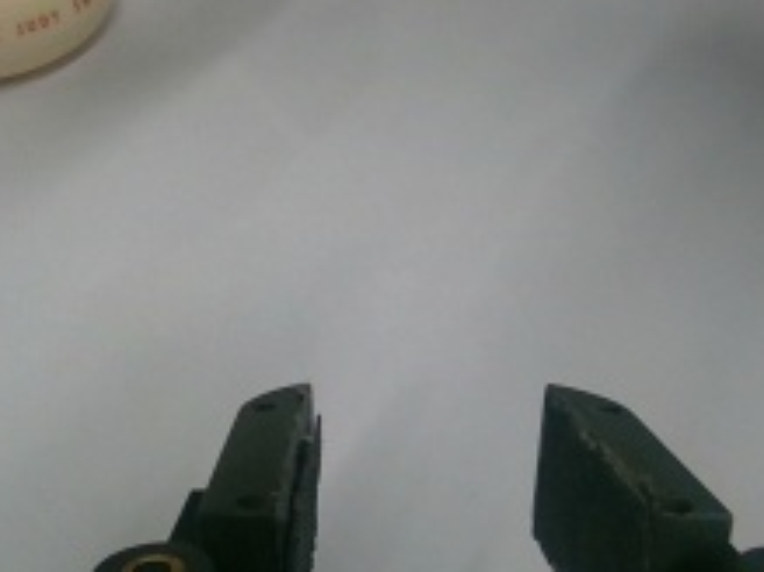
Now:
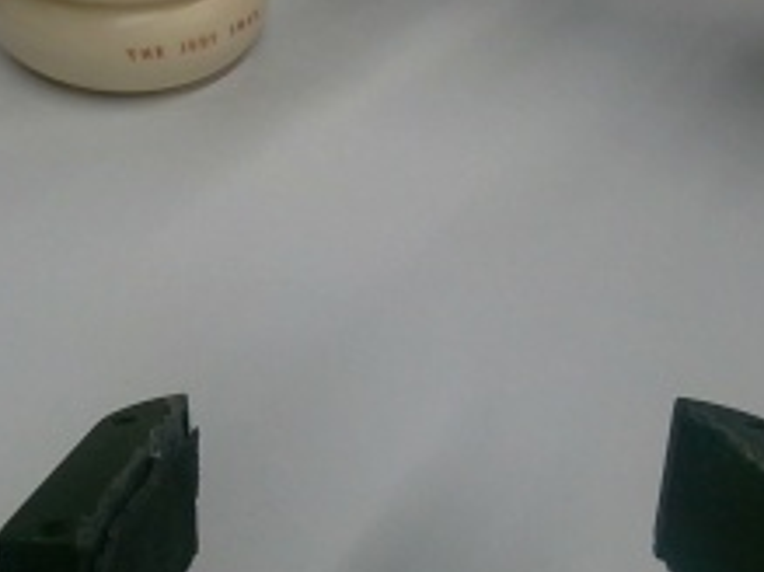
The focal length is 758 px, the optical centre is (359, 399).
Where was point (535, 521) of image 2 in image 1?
[426, 517]
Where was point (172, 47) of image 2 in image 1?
[7, 29]
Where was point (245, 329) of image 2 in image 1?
[108, 337]
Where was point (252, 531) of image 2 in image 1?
hidden
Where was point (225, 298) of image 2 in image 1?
[84, 305]
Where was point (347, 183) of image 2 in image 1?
[215, 166]
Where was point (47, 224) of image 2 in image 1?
out of view
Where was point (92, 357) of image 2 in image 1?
out of view
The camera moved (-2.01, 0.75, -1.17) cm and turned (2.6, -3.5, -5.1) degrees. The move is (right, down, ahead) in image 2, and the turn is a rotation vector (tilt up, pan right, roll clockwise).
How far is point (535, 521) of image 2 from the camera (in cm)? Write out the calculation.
In image 1: (426, 517)
Lens distortion: small
Corrected for the turn = (426, 517) rotated by (-2.6, 3.5, 5.1) degrees = (461, 561)
Parallax in x = 461 - 535 = -74 px
Pixels from centre = 461 - 359 = 102 px
Depth = (focal length * move right - pixels from centre * move ahead) / parallax = (758 * (-2.01) - 102 * (-1.17)) / (-74) = (-1523.58 - (-119.34)) / (-74) = -1404.24 / (-74) = 19.0 cm
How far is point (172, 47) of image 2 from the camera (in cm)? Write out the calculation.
In image 1: (7, 29)
Lens distortion: small
Corrected for the turn = (7, 29) rotated by (-2.6, 3.5, 5.1) degrees = (99, 53)
Parallax in x = 99 - 172 = -73 px
Pixels from centre = 99 - 359 = -260 px
Depth = (focal length * move right - pixels from centre * move ahead) / parallax = (758 * (-2.01) - (-260) * (-1.17)) / (-73) = (-1523.58 - 304.2) / (-73) = -1827.78 / (-73) = 25.0 cm
